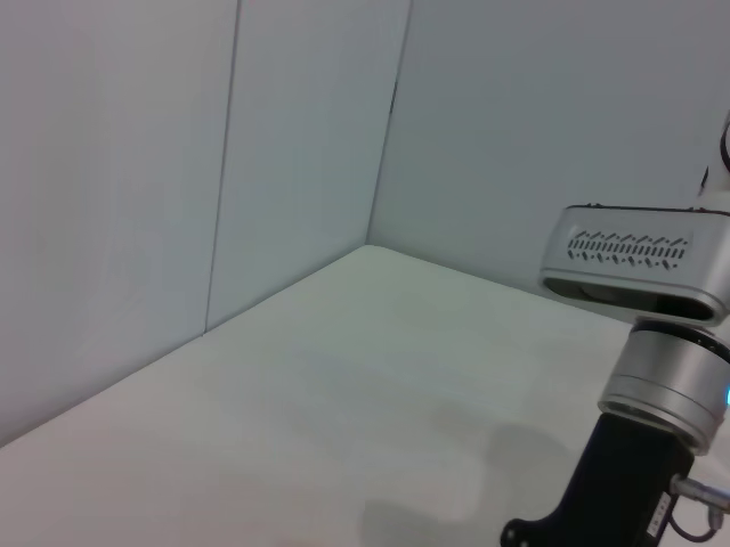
Prompt: Checking: how far is the spot at pixel (643, 125) from my camera right now? Round it.
Response: Approximately 81 centimeters.

Prompt: How far into the scene is the spot at pixel (334, 415), counting from the camera? Round it.
Response: Approximately 58 centimeters.

Prompt: Camera-to-spot at pixel (83, 78) range? Round it.
Response: Approximately 44 centimeters.

